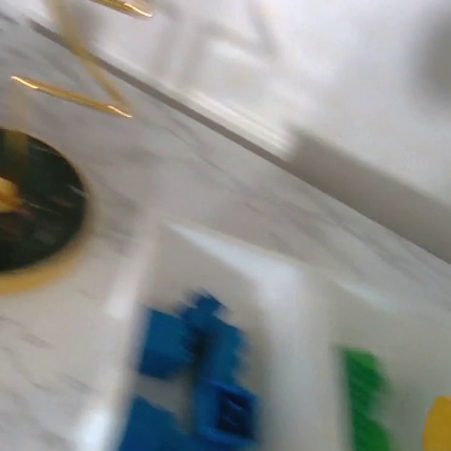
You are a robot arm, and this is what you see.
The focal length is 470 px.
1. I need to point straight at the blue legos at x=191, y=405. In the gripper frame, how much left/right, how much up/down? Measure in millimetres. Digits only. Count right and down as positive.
2, 154
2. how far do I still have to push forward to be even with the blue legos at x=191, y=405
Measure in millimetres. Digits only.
155
